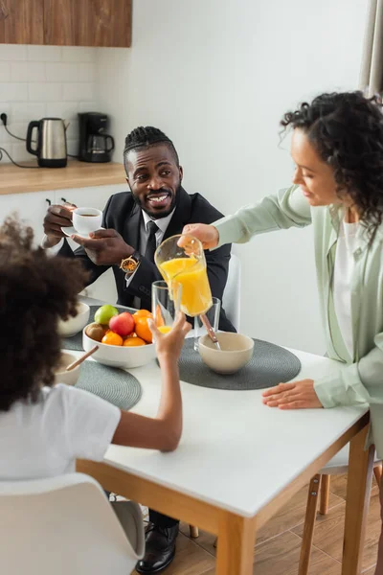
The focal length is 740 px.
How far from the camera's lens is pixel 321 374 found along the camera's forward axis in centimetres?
180

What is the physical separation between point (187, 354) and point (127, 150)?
0.84 metres

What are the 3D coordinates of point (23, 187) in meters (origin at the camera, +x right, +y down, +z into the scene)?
(-0.74, -0.44, 3.29)

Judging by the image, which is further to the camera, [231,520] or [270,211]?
[270,211]

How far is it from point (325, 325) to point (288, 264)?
4.99ft

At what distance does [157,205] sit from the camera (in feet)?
7.89

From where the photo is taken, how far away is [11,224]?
1327 millimetres

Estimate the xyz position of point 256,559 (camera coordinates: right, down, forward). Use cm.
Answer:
(20, 83, 228)

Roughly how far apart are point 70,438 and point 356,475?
0.83m

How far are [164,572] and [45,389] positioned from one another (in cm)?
110

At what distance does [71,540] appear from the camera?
1.28 m

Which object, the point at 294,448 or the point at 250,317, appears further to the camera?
the point at 250,317

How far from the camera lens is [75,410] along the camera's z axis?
125cm

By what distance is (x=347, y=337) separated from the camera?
1.81m

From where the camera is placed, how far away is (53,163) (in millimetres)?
3746

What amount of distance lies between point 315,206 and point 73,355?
2.22 ft

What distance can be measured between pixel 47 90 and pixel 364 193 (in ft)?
8.83

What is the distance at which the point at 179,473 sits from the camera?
4.39ft

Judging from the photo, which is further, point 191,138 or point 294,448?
point 191,138

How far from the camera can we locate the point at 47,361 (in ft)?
4.04

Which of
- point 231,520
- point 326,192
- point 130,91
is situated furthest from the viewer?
point 130,91

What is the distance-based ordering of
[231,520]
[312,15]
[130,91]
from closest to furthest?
[231,520] → [312,15] → [130,91]

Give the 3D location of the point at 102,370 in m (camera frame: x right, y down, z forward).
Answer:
(-0.21, 0.20, 1.77)
